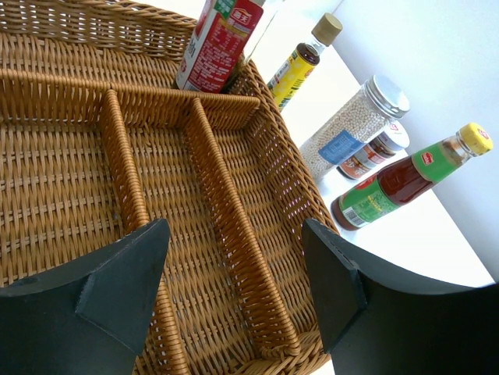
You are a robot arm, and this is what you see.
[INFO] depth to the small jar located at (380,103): 33.5 centimetres
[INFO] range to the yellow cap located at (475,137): 29.6 centimetres
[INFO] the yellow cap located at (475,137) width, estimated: 3.2 centimetres
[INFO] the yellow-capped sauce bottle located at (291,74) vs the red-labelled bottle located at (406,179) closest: The red-labelled bottle
